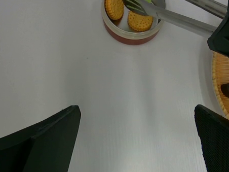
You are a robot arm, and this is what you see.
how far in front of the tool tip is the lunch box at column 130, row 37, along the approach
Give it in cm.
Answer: To be level with the lunch box at column 130, row 37, the gripper must still advance 20.3 cm.
